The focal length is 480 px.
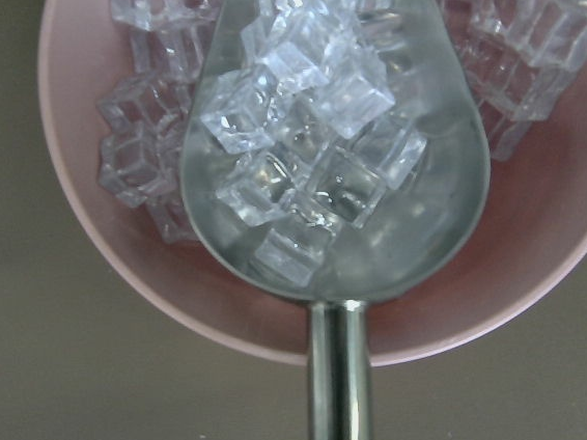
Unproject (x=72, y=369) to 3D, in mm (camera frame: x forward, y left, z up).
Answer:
(217, 99, -67)

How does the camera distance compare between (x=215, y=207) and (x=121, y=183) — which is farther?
(x=121, y=183)

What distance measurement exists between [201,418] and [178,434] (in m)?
0.011

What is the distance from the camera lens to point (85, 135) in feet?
0.579

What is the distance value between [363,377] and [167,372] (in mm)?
128

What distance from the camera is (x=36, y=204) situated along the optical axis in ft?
0.776

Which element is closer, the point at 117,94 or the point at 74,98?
the point at 74,98

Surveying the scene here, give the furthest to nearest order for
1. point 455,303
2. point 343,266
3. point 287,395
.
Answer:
point 287,395 → point 455,303 → point 343,266

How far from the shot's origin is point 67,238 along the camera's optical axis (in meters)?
0.233

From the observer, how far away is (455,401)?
8.95 inches

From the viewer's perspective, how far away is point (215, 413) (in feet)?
0.711

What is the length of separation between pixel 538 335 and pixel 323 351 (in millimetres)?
168

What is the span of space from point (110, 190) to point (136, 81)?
56mm

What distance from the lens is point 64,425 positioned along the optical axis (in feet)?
0.689

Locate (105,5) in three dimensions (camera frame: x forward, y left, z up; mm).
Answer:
(190, 75, 85)

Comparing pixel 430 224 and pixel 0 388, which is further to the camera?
pixel 0 388

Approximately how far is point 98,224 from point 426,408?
0.167 m

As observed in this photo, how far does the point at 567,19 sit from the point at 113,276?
0.222m

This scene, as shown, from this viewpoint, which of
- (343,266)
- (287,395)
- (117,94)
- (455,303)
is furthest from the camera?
(287,395)

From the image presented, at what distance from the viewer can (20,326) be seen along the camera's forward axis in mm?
220

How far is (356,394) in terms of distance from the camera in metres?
0.116

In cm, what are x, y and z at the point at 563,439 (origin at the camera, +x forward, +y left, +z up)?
(22.7, -12.8, -10.4)

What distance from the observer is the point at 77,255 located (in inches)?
9.10
